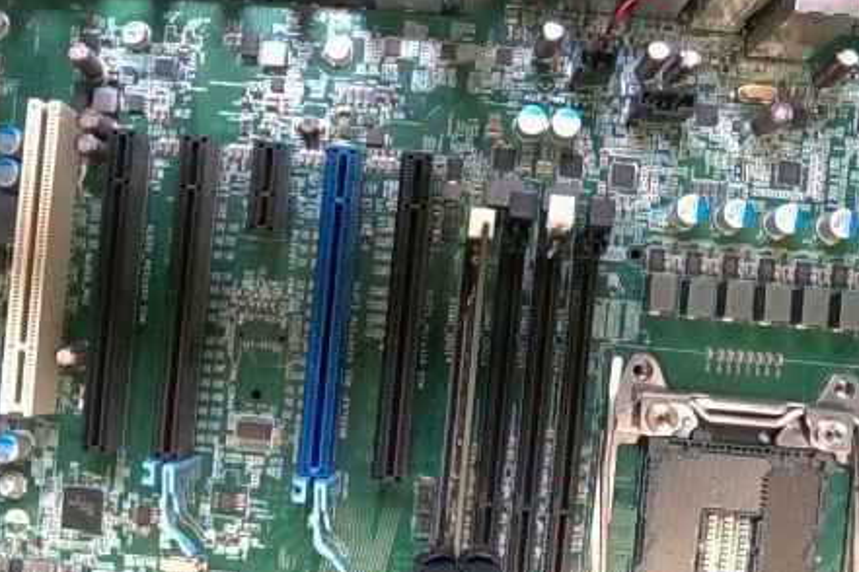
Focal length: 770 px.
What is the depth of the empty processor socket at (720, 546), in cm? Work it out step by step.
Actual span ≈ 4.8 cm
Edge pixels: (641, 539), (812, 555)
Span in pixels = √((812 − 641)² + (555 − 539)²) = 172 px
Depth = focal length × actual span ÷ span in pixels = 770 × 4.8 ÷ 172 = 21.5 cm
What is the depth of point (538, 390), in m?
0.211
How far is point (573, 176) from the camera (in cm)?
21.6
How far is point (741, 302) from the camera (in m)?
0.207
